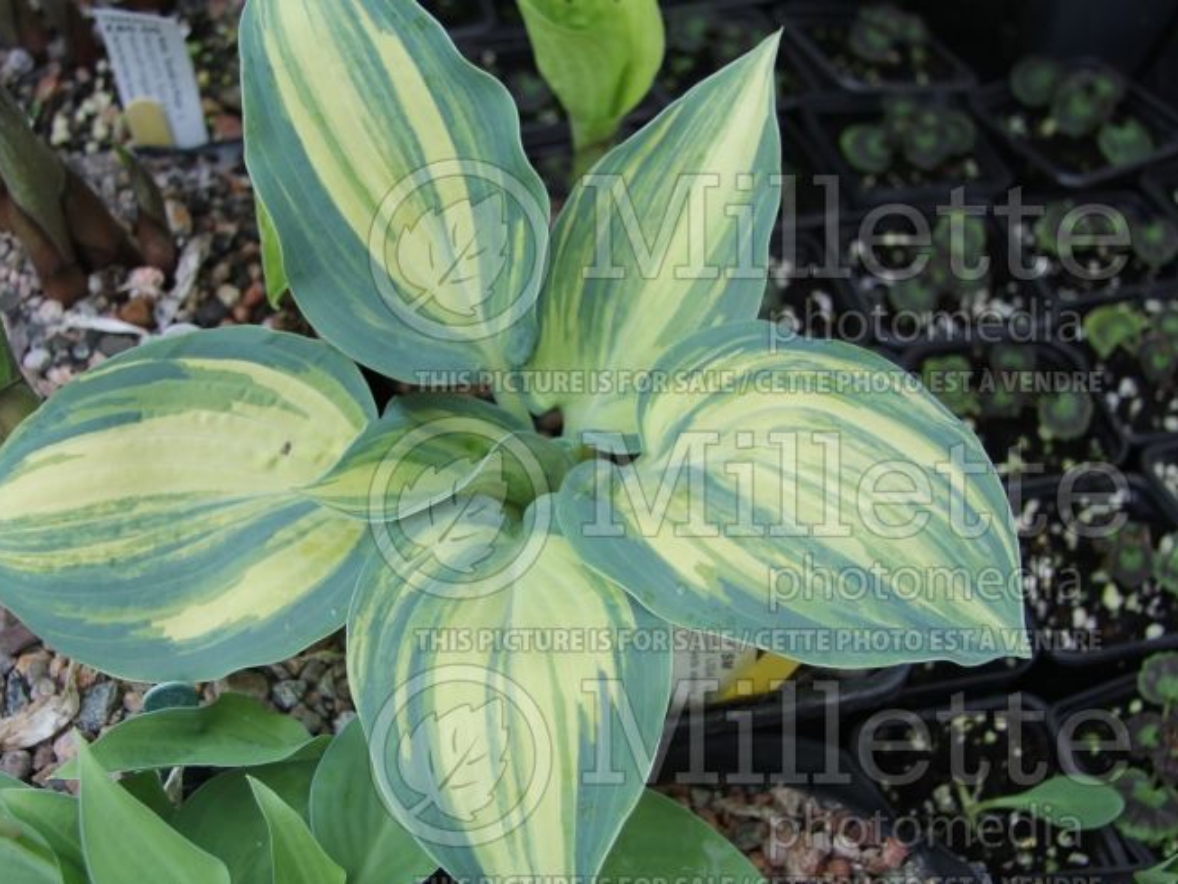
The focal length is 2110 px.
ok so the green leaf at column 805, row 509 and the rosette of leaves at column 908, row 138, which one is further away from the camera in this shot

Of the two, the green leaf at column 805, row 509 and the rosette of leaves at column 908, row 138, the farther is the rosette of leaves.

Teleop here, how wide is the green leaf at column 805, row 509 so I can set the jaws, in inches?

A gripper closing on the green leaf at column 805, row 509 needs an opening of about 3.2 inches.

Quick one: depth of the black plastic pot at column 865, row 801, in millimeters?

Relative to the camera, the black plastic pot at column 865, row 801 sits at a depth of 668 millimeters.

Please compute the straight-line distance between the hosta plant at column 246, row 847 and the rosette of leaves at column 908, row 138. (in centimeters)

The vector from the hosta plant at column 246, row 847 to the rosette of leaves at column 908, row 138 has a length of 41.9 centimeters.

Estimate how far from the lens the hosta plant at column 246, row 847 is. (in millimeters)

Relative to the camera, the hosta plant at column 246, row 847 sits at a depth of 585 millimeters.

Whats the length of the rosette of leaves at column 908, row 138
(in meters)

In the real world, the longest dimension of the rosette of leaves at column 908, row 138 is about 0.054 meters.

